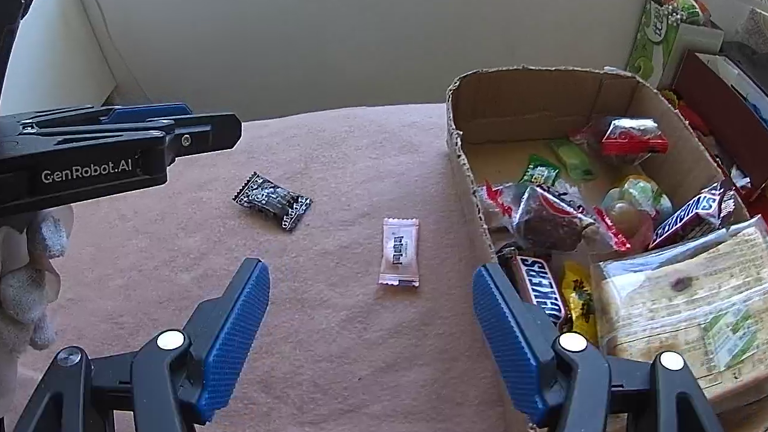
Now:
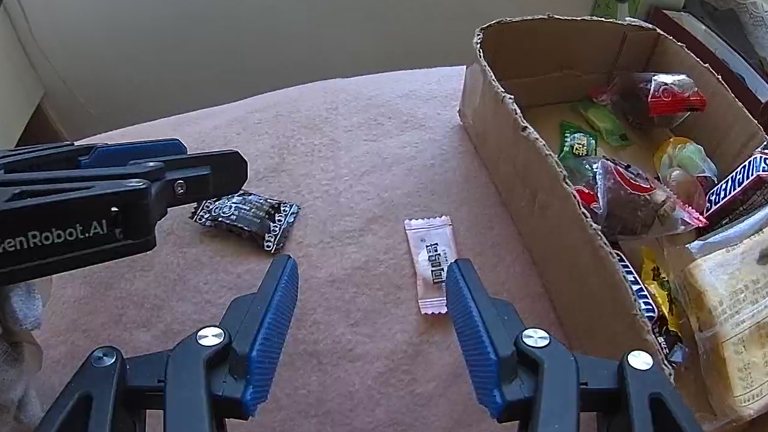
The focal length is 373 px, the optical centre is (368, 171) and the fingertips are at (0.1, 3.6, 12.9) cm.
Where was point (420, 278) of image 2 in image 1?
[384, 259]
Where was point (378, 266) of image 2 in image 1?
[358, 247]
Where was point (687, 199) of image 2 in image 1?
[629, 228]
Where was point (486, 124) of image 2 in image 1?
[451, 153]
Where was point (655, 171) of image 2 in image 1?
[600, 202]
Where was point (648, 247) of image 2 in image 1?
[576, 262]
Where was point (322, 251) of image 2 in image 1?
[322, 232]
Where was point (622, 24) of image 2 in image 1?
[598, 73]
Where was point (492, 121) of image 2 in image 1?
[452, 152]
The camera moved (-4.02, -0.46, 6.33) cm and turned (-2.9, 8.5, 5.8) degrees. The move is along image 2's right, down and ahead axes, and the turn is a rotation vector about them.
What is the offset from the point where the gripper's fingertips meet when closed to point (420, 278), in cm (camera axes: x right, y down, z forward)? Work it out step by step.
Same point in image 1: (384, 259)
Lens distortion: small
With the camera's turn undone = (384, 259) rotated by (2.9, -8.5, -5.8) degrees = (337, 240)
Disparity in x = 337 − 420 = -83 px
Pixels from centre = 337 − 368 = -31 px
Depth = (focal length × move right − pixels from centre × move ahead) ÷ disparity = (373 × (-4.02) − (-31) × 6.33) ÷ (-83) = (-1499.46 − (-196.23)) ÷ (-83) = -1303.23 ÷ (-83) = 15.7 cm
Right of the camera ≈ 2.3 cm
Down from the camera ≈ 4.7 cm
Offset = (right, down, depth) − fingertips = (2.3, 4.7, 15.7) − (0.1, 3.6, 12.9) = (2.2, 1.1, 2.8) cm
Would the fingertips close on that exact spot? no
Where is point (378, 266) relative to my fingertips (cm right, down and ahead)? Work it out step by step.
Same point in image 1: (358, 247)
Lens distortion: small
With the camera's turn undone = (358, 247) rotated by (2.9, -8.5, -5.8) degrees = (309, 232)
Disparity in x = 309 − 378 = -69 px
Pixels from centre = 309 − 368 = -59 px
Depth = (focal length × move right − pixels from centre × move ahead) ÷ disparity = (373 × (-4.02) − (-59) × 6.33) ÷ (-69) = (-1499.46 − (-373.47)) ÷ (-69) = -1125.99 ÷ (-69) = 16.3 cm
Right of the camera = (x − centre x) × depth ÷ focal length = (378 − 368) × 16.3 ÷ 373 = 0.4 cm
Down from the camera = (y − centre y) × depth ÷ focal length = (266 − 171) × 16.3 ÷ 373 = 4.2 cm
Offset = (right, down, depth) − fingertips = (0.4, 4.2, 16.3) − (0.1, 3.6, 12.9) = (0.3, 0.6, 3.4) cm
Would the fingertips close on that exact spot? no
